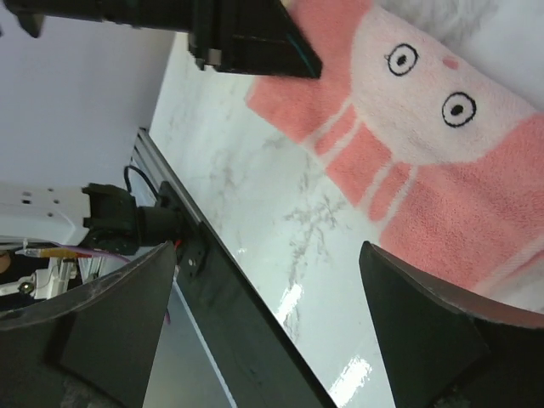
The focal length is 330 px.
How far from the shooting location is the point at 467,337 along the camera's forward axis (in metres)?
0.07

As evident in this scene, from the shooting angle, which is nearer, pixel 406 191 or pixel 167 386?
pixel 406 191

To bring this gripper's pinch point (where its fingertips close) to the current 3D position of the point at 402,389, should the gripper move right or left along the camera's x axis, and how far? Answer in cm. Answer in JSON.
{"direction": "right", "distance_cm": 4.4}

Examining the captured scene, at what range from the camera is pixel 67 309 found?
78 mm

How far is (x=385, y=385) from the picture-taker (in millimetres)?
253

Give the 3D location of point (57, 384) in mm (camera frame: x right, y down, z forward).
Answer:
(-44, 38, 69)

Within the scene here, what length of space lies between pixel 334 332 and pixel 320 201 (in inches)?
4.70

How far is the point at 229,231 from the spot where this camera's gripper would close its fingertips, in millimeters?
287

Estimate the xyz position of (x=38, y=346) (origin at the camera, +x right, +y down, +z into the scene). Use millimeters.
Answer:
(-44, 27, 63)

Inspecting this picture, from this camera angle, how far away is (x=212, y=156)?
0.48 meters

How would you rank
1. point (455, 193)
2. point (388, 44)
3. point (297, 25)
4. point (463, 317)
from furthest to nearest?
1. point (297, 25)
2. point (388, 44)
3. point (455, 193)
4. point (463, 317)

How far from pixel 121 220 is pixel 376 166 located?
0.34 m

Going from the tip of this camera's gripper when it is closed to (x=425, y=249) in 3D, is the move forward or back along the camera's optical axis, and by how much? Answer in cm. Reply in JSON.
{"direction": "forward", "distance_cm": 7.0}

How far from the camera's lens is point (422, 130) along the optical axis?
223 mm

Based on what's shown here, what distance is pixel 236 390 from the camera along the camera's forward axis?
0.39 meters

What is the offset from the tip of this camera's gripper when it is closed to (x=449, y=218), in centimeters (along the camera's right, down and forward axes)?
(11.4, -1.2, 5.9)

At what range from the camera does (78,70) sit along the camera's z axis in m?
0.62

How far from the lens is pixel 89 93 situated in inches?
25.69

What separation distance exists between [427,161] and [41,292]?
1.48 metres

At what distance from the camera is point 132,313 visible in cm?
10.4

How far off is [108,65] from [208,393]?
1.997 feet

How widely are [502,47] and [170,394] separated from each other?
1.954 feet

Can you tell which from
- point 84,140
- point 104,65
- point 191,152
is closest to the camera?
point 191,152

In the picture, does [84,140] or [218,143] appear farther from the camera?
[84,140]

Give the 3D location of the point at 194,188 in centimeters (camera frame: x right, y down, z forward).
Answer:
(-11.8, -2.6, 51.8)

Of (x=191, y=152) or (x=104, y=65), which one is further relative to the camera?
(x=104, y=65)

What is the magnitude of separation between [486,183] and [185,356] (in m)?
0.46
